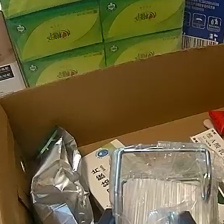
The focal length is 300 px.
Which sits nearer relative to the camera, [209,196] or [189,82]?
[209,196]

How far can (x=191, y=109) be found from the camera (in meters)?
0.408

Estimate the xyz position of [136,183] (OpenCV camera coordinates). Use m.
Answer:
(0.012, 0.038, 0.160)

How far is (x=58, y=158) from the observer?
32.9cm

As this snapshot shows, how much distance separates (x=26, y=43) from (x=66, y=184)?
0.604ft

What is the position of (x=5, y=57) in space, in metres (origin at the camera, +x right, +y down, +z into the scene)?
(-0.140, -0.074, 0.383)

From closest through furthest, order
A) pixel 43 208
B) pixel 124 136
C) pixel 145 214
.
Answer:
pixel 145 214
pixel 43 208
pixel 124 136

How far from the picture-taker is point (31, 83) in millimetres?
424

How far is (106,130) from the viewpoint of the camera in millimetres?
394

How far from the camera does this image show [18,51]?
381 millimetres

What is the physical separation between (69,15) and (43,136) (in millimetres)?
149

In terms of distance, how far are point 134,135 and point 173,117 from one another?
5.9 cm

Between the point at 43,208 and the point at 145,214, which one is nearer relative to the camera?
the point at 145,214

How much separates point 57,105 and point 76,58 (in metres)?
0.099

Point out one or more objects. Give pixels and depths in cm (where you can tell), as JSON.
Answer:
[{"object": "cardboard box", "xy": [123, 88], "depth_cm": 35.3}, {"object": "clear plastic bag", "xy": [155, 206]}]

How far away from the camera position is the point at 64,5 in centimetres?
35.0

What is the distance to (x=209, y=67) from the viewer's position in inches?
14.22

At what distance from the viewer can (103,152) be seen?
366mm
